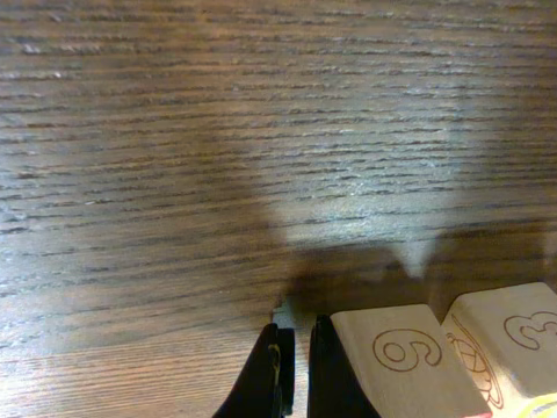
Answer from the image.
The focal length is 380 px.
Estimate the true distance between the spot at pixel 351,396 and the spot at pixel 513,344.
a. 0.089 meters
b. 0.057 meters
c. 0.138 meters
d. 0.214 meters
b.
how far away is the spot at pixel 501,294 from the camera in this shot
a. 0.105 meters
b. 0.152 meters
a.
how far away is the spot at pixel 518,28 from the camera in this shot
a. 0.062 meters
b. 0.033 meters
a.
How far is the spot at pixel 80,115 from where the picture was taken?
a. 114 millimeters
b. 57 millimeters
b.
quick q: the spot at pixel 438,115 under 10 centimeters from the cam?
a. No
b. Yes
b.
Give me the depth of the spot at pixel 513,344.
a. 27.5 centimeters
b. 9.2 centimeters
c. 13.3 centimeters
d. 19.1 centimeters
b.
